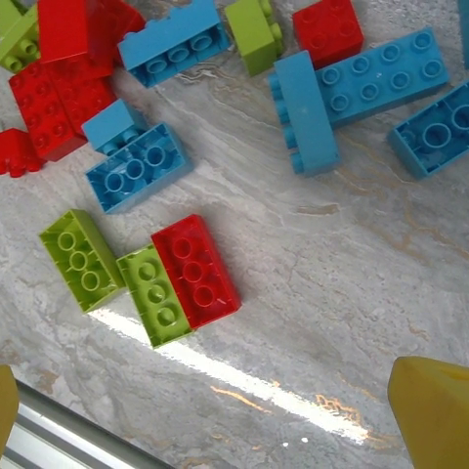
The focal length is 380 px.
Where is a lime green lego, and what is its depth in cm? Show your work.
Location: (257, 33)
Opposite edges: (236, 42), (277, 24)
Span in the image = √((277 - 236)² + (42 - 24)²) = 45 px
Actual span ≈ 2.5 cm
Distance from the camera = focal length × actual span / span in the image = 380 × 2.5 / 45 = 21.1 cm
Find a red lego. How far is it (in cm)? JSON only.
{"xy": [328, 31], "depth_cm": 21.5}
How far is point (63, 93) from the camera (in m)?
0.258
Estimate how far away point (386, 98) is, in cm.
20.7
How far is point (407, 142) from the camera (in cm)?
20.8
